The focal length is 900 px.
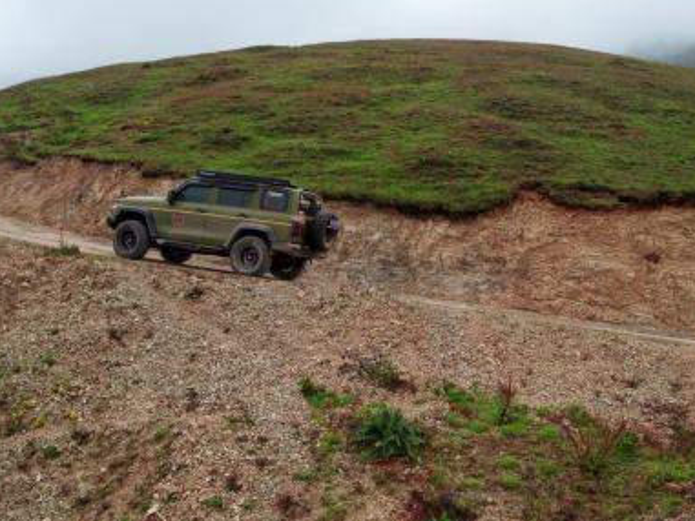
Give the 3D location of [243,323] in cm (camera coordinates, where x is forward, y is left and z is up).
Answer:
(1651, 190, -115)

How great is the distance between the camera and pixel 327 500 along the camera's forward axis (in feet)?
37.5

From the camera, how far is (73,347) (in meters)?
16.1

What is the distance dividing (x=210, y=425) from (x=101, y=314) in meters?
4.72

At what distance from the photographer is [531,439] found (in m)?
12.6

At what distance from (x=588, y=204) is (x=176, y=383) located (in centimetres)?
1719

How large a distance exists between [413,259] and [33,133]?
2177cm

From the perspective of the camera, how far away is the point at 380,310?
17087 millimetres

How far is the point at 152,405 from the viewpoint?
1425 centimetres

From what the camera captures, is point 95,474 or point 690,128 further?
point 690,128

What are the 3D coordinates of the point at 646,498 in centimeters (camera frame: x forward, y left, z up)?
(1077, -362, -288)

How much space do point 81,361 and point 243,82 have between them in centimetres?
3310

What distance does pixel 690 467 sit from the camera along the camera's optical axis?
11481 mm

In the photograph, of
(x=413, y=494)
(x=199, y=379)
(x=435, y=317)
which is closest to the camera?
(x=413, y=494)

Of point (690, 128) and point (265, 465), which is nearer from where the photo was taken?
point (265, 465)

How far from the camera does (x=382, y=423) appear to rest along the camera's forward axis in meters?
12.4

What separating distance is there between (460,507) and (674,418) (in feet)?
14.9

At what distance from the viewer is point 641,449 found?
12.3 m

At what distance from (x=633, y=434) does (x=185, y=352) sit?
294 inches

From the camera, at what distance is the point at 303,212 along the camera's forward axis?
1989 centimetres

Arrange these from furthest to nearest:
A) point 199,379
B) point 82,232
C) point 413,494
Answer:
point 82,232, point 199,379, point 413,494

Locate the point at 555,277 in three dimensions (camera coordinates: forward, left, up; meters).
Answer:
(25.42, -5.91, -0.49)
